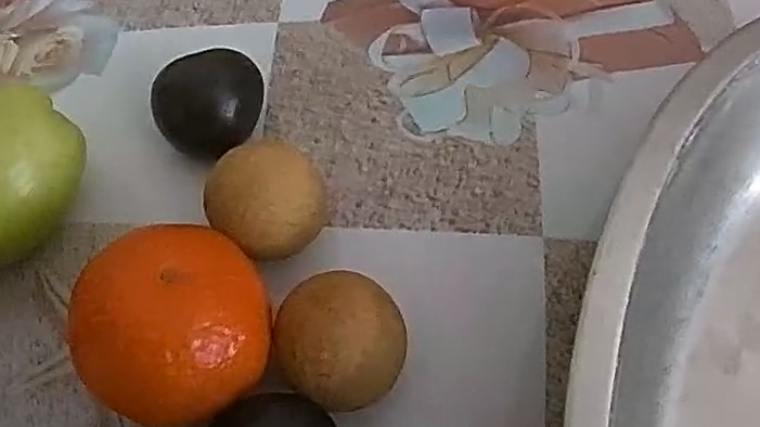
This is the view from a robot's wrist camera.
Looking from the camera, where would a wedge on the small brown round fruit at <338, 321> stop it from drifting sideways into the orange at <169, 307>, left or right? Left
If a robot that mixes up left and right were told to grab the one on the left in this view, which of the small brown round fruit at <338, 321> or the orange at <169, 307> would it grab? The small brown round fruit
